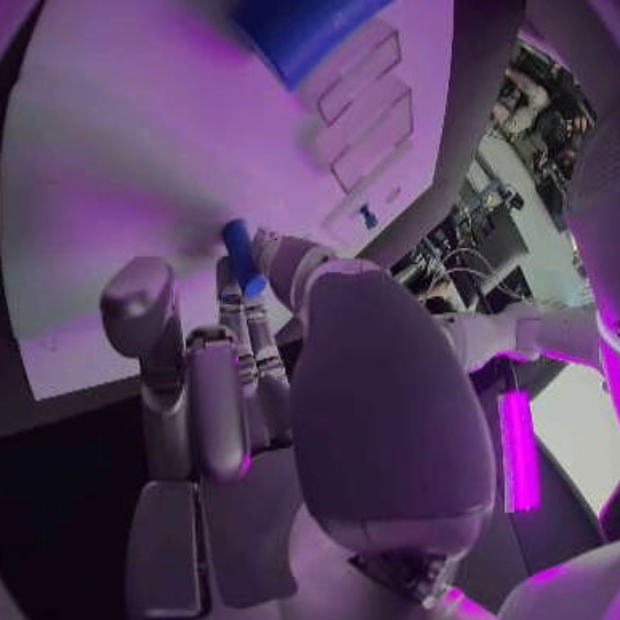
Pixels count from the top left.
[request] Checking: how far is the small blue peg seen at (244, 257) from my camera right now? Use m.
[reply] 0.12 metres.
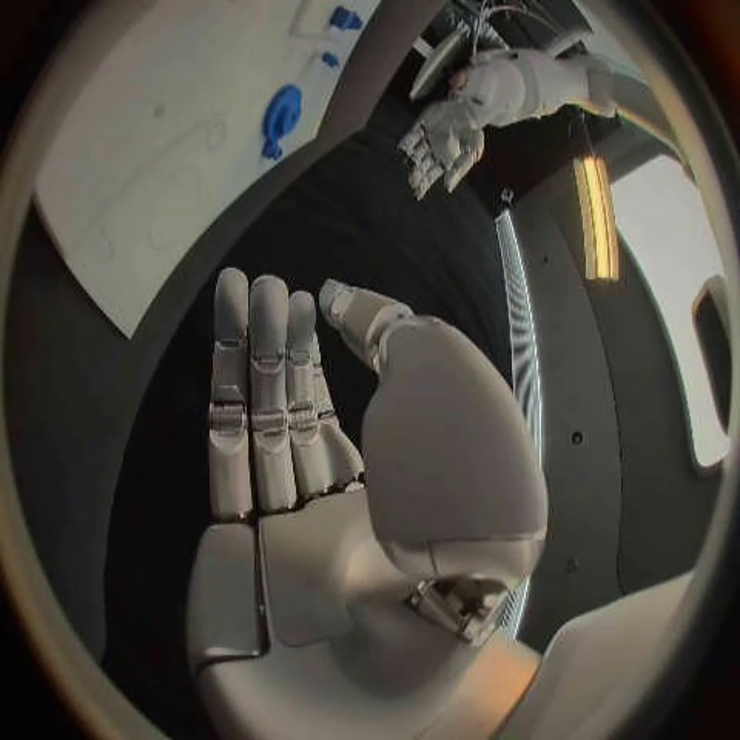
[request] Checking: how far is point (221, 171) from my camera right now? Use m.
[reply] 0.14 metres.
